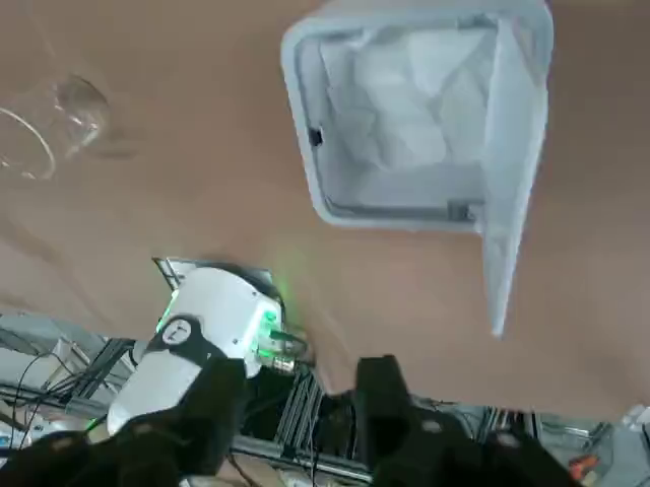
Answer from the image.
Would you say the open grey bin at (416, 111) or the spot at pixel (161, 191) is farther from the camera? the spot at pixel (161, 191)
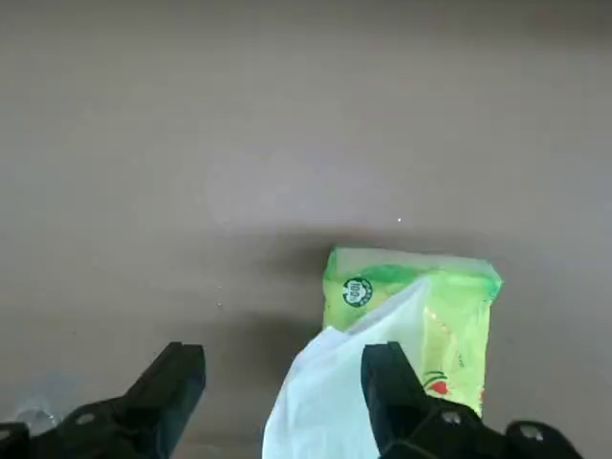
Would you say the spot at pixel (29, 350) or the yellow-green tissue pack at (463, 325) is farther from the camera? the spot at pixel (29, 350)
